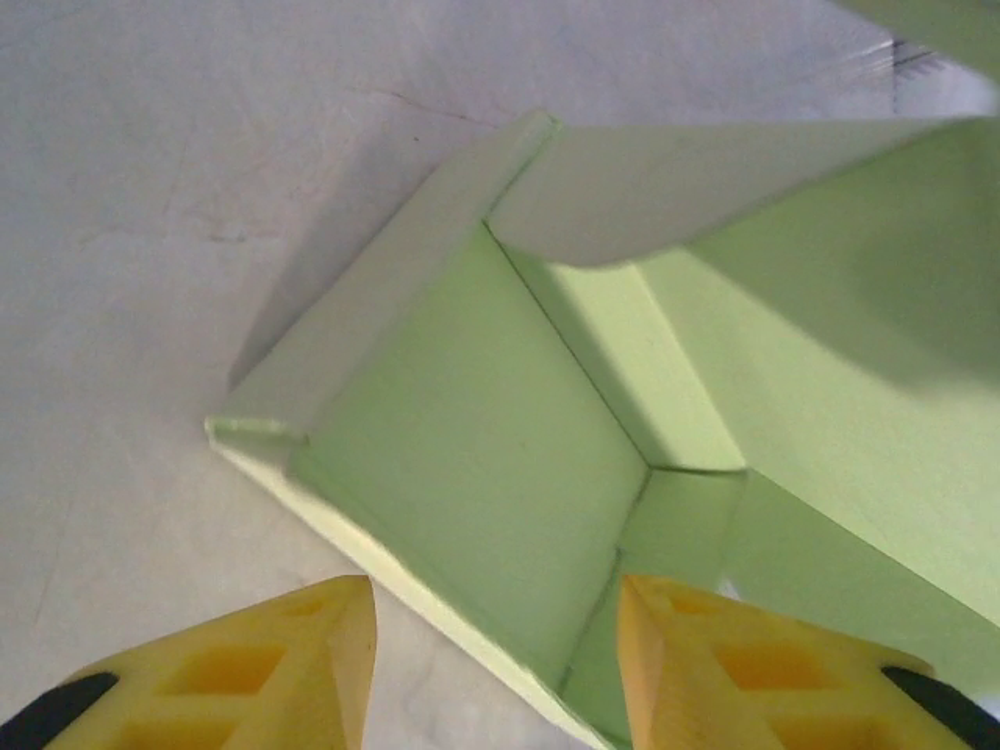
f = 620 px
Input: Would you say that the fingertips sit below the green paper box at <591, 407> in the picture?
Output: yes
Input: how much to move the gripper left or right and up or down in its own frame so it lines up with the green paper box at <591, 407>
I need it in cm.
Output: right by 3.5 centimetres and down by 3.1 centimetres
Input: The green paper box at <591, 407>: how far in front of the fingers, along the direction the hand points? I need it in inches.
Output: 4.8 inches
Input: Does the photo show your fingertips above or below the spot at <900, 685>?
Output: above
